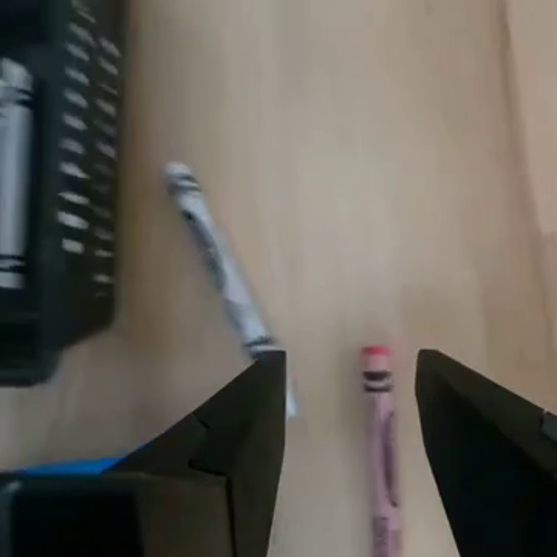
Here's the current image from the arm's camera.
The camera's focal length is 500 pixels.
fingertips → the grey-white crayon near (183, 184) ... 9.5 centimetres
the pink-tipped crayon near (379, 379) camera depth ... 15.6 centimetres
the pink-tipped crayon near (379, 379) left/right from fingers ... 1.2 centimetres right
